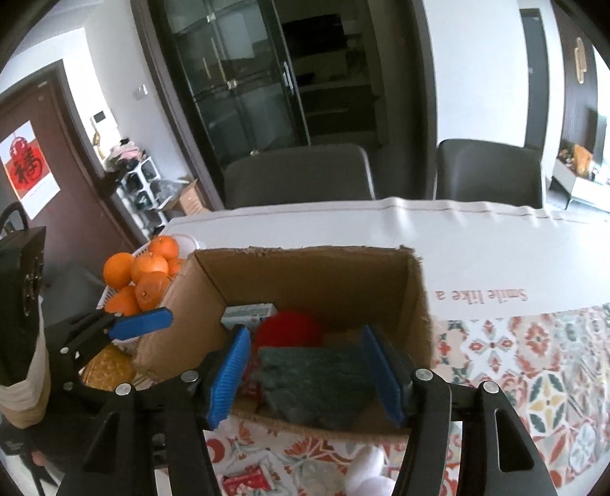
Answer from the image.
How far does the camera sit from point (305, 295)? Roughly 25.5 cm
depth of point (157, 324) Roughly 16.4 cm
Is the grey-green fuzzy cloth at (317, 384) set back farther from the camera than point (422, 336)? Yes
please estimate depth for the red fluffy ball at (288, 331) Roughly 23.9 cm
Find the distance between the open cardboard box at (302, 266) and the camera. Roughly 22.6 cm
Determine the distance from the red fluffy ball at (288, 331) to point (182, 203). Roughly 156.2 cm
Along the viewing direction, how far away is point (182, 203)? Roughly 150.0 cm
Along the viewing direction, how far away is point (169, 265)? Roughly 39.1 cm
